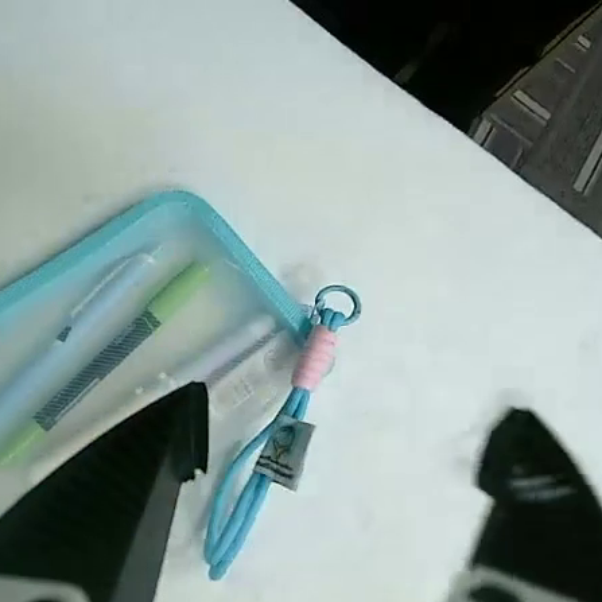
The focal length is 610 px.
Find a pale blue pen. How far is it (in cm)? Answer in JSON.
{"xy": [78, 336], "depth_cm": 31.0}
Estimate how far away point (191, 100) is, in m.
0.36
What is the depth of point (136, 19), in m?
0.36
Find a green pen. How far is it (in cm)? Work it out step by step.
Pixel: (174, 295)
Opposite edges: (1, 464), (204, 266)
Size in the image = sqrt((204 - 1)**2 + (464 - 266)**2) = 284 px
Real size ~ 14.2 cm
Depth = focal length * real size / size in the image = 610 * 14.2 / 284 = 30.5 cm
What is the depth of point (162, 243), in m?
0.33
